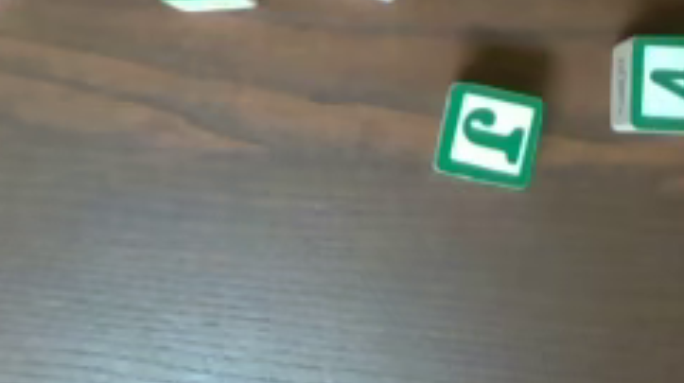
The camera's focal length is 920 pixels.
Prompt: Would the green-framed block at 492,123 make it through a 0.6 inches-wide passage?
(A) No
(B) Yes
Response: A

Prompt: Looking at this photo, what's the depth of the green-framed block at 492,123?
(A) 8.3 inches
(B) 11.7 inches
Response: B

